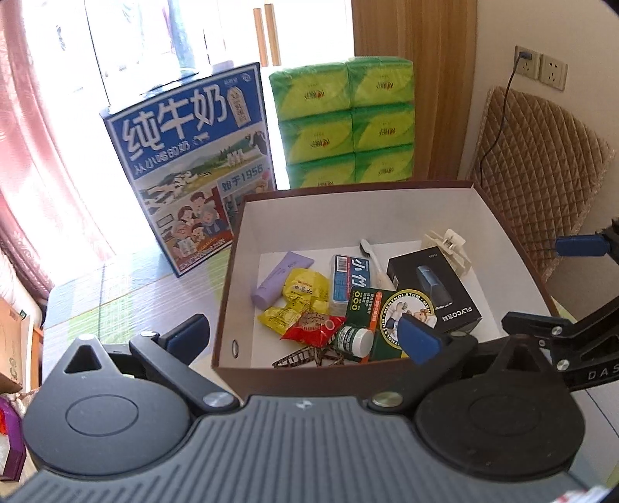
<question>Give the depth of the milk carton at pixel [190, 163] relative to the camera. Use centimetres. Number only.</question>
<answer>36.1</answer>
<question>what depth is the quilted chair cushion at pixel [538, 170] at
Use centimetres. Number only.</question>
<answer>59.1</answer>
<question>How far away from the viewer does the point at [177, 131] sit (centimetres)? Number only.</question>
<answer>32.4</answer>
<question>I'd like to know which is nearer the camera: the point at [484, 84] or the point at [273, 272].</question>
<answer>point at [273, 272]</answer>
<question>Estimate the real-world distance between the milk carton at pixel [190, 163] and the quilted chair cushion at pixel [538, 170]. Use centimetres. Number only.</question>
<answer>85.5</answer>
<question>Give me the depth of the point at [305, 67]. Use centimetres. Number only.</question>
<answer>40.4</answer>
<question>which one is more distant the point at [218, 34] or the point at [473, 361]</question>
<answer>point at [218, 34]</answer>
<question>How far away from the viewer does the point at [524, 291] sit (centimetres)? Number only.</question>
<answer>26.6</answer>
